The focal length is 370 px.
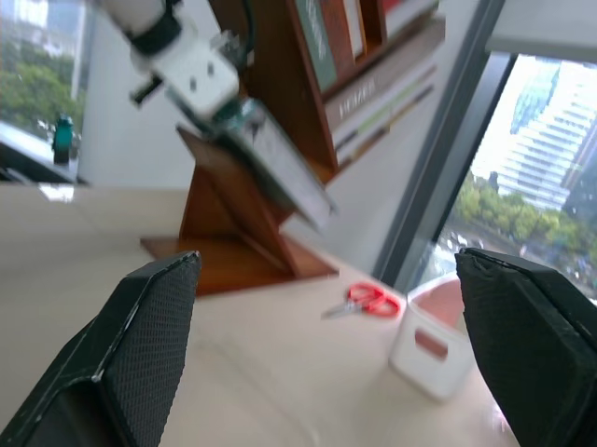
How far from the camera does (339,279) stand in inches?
25.10

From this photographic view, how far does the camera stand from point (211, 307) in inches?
17.40

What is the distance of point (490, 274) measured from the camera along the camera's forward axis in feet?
0.274

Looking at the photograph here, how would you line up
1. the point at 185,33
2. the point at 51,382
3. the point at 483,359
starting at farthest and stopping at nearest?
the point at 185,33
the point at 483,359
the point at 51,382

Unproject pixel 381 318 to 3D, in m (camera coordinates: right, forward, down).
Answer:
(0.133, 0.560, 0.147)

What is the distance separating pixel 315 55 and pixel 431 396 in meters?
0.402

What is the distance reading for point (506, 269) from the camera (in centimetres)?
7.9

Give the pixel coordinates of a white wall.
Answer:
[122, 122]

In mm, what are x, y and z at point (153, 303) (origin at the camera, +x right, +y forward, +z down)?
(-28, 73, 16)

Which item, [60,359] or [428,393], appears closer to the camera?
[60,359]

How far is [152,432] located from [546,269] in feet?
0.282

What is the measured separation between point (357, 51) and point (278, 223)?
10.03 inches

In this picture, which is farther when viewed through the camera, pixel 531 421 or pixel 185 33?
pixel 185 33

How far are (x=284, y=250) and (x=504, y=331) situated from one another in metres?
0.496

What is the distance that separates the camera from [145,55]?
310 mm

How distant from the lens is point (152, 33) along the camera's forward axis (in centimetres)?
30.1

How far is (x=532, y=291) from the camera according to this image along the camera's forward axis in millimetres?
71

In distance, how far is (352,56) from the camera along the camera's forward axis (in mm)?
447
